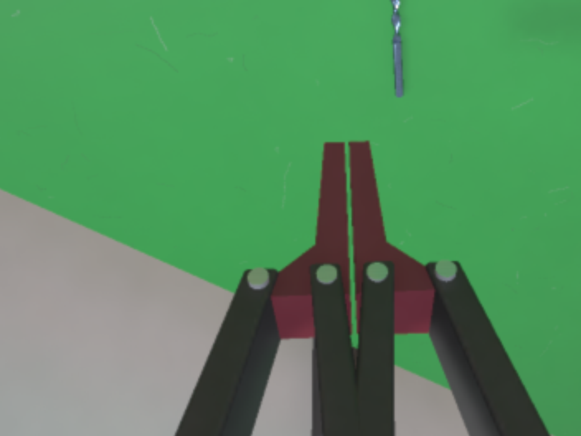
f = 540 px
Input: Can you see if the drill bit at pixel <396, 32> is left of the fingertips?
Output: No
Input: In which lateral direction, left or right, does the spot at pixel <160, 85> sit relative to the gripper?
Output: For the spot at pixel <160, 85>, it's left.
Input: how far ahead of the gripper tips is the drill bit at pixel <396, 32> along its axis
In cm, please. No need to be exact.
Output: About 8 centimetres along the axis.
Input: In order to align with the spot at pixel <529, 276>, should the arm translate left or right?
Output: The answer is right.
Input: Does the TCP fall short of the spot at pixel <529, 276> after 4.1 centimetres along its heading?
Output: Yes
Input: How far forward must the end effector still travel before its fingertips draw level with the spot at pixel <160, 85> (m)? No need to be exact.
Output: 0.08 metres along the approach axis.
